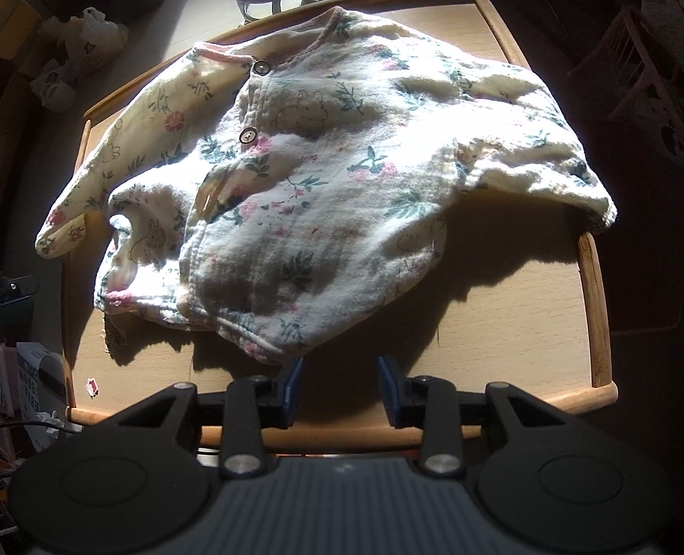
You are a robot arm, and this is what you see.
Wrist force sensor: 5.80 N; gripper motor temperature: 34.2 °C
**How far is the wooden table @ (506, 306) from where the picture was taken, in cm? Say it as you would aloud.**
Twenty centimetres

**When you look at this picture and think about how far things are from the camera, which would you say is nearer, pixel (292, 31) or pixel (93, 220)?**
Pixel (292, 31)

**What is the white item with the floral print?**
It is a small long-sleeved garment with buttons.

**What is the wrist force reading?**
The wrist force sensor reads 5.80 N.

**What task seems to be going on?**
Folding or handling clothing

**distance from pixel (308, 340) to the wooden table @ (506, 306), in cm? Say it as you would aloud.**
Twelve centimetres

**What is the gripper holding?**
The gripper isn't holding anything.

